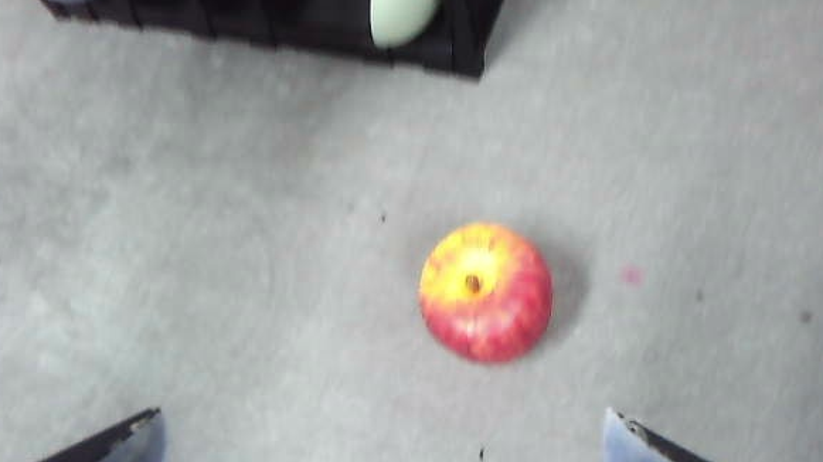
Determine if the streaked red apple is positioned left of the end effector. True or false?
False
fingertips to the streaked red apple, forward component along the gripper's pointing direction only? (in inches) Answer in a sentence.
Along the gripper's pointing direction, the streaked red apple lies ahead of the fingertips by 7.5in.
